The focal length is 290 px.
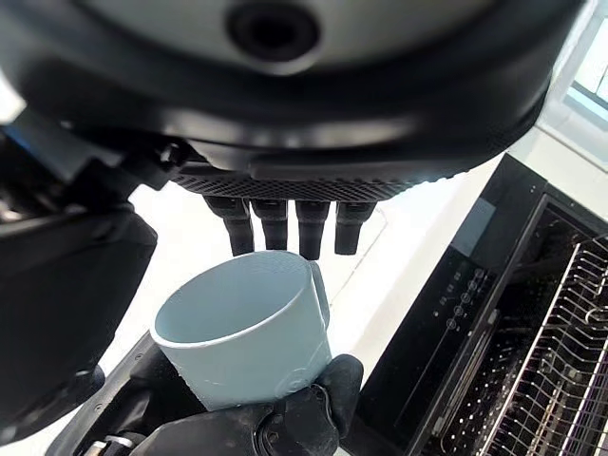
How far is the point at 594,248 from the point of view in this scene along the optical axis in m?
0.539

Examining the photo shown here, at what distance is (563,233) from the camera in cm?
54.8

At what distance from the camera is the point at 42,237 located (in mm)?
53

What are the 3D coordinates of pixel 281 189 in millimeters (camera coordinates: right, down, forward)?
(-6, -16, 88)

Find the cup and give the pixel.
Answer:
[246,328]

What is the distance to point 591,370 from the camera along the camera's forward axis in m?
0.480

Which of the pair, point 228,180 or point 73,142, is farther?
point 228,180

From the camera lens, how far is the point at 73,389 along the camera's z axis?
0.076 meters

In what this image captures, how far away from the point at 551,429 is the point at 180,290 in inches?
24.78

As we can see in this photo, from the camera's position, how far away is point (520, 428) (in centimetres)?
46.9

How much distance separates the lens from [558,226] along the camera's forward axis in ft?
1.796

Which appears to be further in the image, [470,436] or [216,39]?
[470,436]

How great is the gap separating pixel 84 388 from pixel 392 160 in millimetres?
99

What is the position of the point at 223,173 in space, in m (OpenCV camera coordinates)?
(-0.022, -0.019, 0.081)

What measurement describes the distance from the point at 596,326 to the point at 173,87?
0.729 m

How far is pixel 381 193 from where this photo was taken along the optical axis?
91mm

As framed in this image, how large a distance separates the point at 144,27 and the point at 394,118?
0.127 ft

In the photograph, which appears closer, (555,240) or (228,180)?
(228,180)
